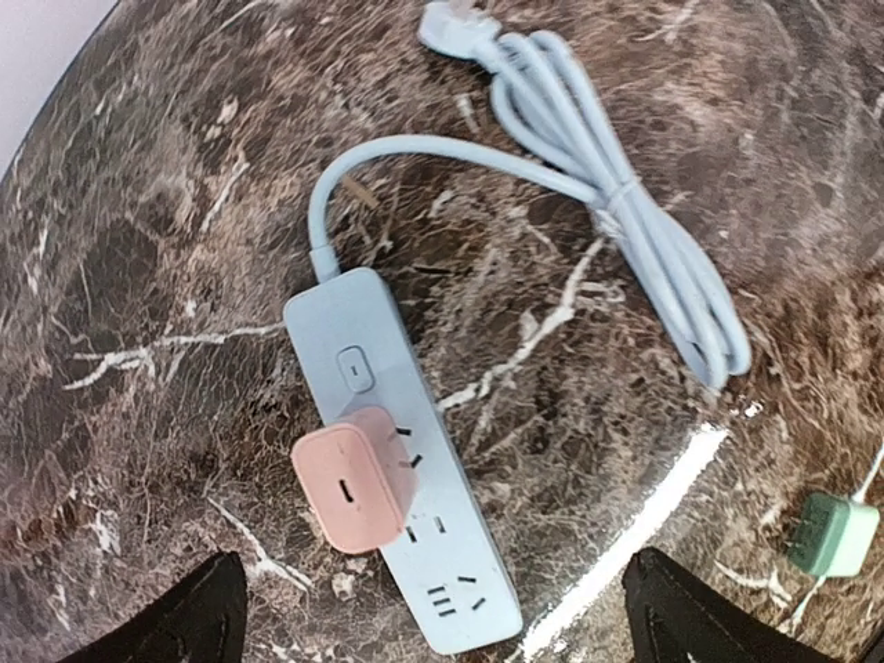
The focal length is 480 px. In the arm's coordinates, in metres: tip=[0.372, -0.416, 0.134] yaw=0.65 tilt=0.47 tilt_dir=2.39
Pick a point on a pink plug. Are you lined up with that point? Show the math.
Pink plug: pixel (354, 470)
Spot straight below the gripper: (460, 479)
Offset right in the picture ≈ -0.031 m
Offset up in the picture ≈ 0.014 m
Picture right, in the arm's axes = (cos(yaw), sin(yaw)) = (cos(0.65), sin(0.65)) = (0.796, 0.605)
Picture up, in the arm's axes = (-sin(yaw), cos(yaw)) = (-0.605, 0.796)
Move = offset right · picture right + offset up · picture up = -0.031 · (0.796, 0.605) + 0.014 · (-0.605, 0.796) = (-0.033, -0.008) m
New position = tip + move = (0.372, -0.416) + (-0.033, -0.008) = (0.339, -0.424) m
Distance to move = √((-0.033)² + (-0.008)²) = 0.034 m
Lined up (within 0.02 m)? 0.034 ≥ 0.02, so no
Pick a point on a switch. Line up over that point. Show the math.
Switch: pixel (351, 359)
Spot straight below the gripper: (460, 479)
Offset right in the picture ≈ -0.042 m
Offset up in the picture ≈ 0.048 m
Picture right, in the arm's axes = (cos(yaw), sin(yaw)) = (cos(0.65), sin(0.65)) = (0.796, 0.605)
Picture up, in the arm's axes = (-sin(yaw), cos(yaw)) = (-0.605, 0.796)
Move = offset right · picture right + offset up · picture up = -0.042 · (0.796, 0.605) + 0.048 · (-0.605, 0.796) = (-0.062, 0.013) m
New position = tip + move = (0.372, -0.416) + (-0.062, 0.013) = (0.310, -0.403) m
Distance to move = √((-0.062)² + 0.013²) = 0.063 m
Already lined up (within 0.02 m)? 0.063 ≥ 0.02, so no
